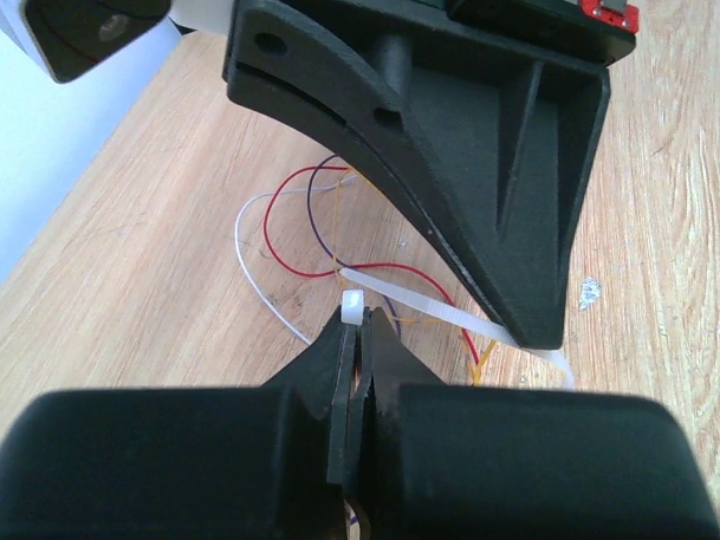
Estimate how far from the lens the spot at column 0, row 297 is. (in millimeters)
444 millimeters
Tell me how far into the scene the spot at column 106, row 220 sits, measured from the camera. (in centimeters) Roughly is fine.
45 centimeters
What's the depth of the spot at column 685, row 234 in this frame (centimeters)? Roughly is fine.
22 centimeters
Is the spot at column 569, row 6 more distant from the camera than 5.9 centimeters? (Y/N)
Y
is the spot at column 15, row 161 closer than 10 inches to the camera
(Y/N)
N
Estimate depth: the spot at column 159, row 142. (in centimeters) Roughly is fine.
50 centimeters
